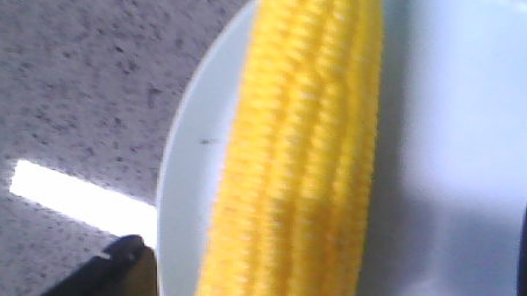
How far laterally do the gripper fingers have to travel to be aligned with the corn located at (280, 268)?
left by 1.7 cm
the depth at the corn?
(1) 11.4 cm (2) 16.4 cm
2
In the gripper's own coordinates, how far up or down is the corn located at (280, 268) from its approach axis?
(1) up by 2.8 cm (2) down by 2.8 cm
2
